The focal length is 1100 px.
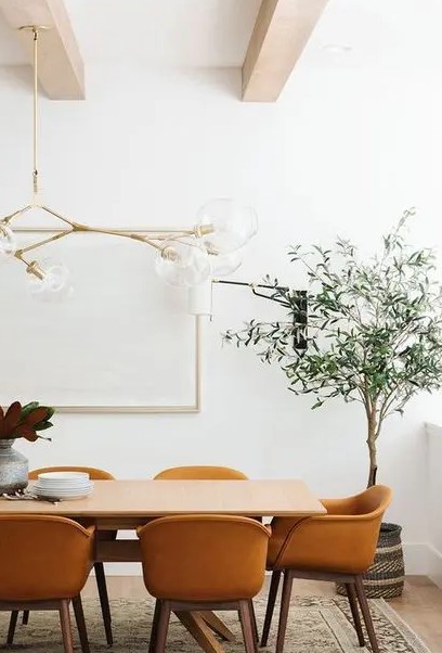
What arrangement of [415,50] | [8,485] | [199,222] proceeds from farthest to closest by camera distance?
1. [415,50]
2. [8,485]
3. [199,222]

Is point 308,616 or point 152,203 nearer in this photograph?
point 308,616

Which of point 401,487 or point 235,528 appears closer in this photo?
point 235,528

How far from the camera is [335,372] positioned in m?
5.78

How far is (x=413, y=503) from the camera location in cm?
640

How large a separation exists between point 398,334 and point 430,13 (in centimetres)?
165

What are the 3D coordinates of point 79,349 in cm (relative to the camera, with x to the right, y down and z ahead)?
(-81, 13, 625)

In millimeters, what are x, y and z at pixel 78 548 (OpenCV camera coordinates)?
(-517, 804, 3983)

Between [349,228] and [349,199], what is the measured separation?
0.56 feet

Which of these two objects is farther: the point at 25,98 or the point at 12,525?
the point at 25,98

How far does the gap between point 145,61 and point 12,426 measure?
8.49 feet

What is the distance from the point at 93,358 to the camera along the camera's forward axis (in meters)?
6.26

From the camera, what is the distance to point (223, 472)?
17.6ft

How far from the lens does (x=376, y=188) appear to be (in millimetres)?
6360

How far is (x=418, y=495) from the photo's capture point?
641cm

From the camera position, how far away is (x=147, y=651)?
465 centimetres

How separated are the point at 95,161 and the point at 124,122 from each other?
28 cm

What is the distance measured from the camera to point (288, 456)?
634 centimetres

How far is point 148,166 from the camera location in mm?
6309

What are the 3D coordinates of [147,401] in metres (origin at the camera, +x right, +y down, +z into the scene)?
(-0.42, 0.43, 6.28)

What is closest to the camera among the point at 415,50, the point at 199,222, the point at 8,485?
the point at 199,222

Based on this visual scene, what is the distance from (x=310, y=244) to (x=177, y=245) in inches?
97.4

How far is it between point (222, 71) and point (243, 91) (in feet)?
0.70
